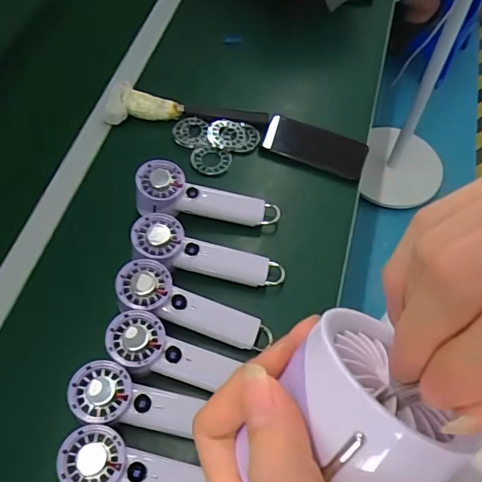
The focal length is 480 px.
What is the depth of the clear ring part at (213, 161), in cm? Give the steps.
Opposite edges: (190, 160), (232, 160)
True size parallel to the image plane ≈ 6.4 cm
Size in the image = 232 - 190 = 42 px
Distance = focal length * true size / size in the image = 480 * 6.4 / 42 = 73.1 cm
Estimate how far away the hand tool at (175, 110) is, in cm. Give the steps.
Opposite edges: (126, 100), (266, 125)
True size parallel to the image plane ≈ 22.2 cm
Size in the image = sqrt((266 - 126)^2 + (125 - 100)^2) = 142 px
Distance = focal length * true size / size in the image = 480 * 22.2 / 142 = 75.0 cm
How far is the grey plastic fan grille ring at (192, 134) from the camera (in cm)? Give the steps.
Opposite edges: (171, 132), (207, 132)
True size parallel to the image plane ≈ 5.5 cm
Size in the image = 207 - 171 = 36 px
Distance = focal length * true size / size in the image = 480 * 5.5 / 36 = 73.3 cm
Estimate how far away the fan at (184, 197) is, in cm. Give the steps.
Opposite edges: (135, 192), (279, 208)
True size parallel to the image plane ≈ 20.2 cm
Size in the image = sqrt((279 - 135)^2 + (208 - 192)^2) = 145 px
Distance = focal length * true size / size in the image = 480 * 20.2 / 145 = 66.9 cm
